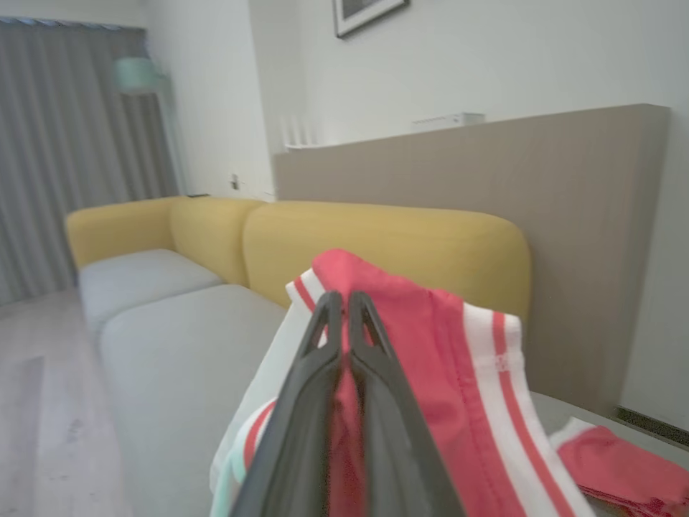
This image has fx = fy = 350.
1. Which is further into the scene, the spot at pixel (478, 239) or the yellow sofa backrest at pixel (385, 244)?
The yellow sofa backrest at pixel (385, 244).
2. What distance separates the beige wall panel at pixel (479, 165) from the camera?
95.5 centimetres.
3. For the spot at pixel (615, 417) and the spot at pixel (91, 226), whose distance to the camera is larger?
The spot at pixel (91, 226).
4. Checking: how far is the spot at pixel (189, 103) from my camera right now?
254.8 centimetres.
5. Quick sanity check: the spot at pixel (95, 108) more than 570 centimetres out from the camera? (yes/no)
No.
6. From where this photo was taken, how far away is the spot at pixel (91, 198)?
292.6 centimetres.
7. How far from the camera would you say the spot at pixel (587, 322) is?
82.0 centimetres.
